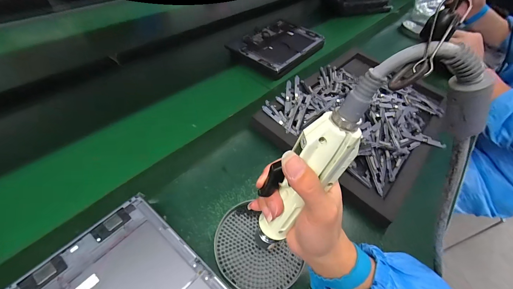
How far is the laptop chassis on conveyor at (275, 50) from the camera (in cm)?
64.1
